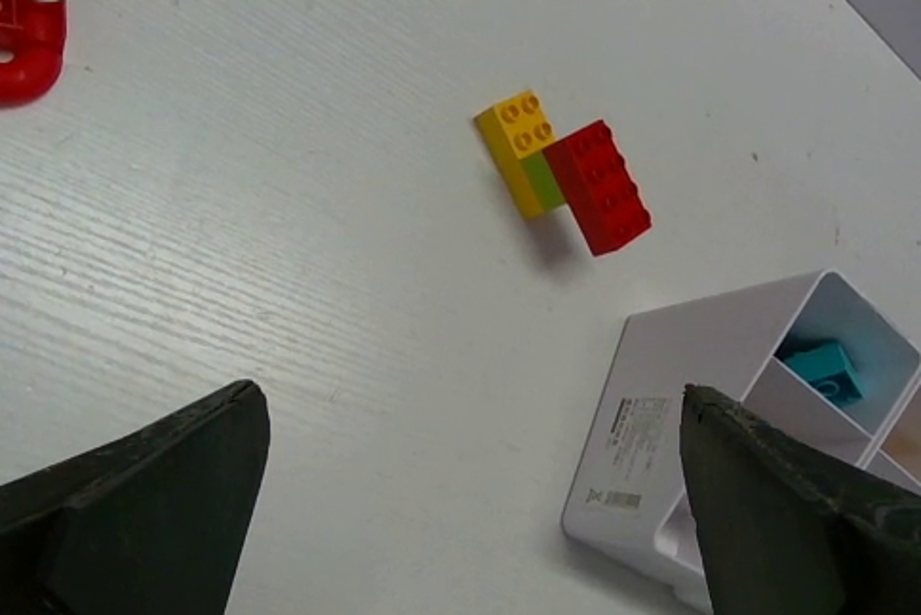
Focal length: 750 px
In reality, the red lego seen at (585, 162) is 0.035 m wide.
In the real scene, the lime green brick seen at (535, 166) and the yellow brick seen at (514, 128) are separated by 0.025 m, point to point.
The estimate for the length of the red lego seen at (585, 162) is 0.062 m.
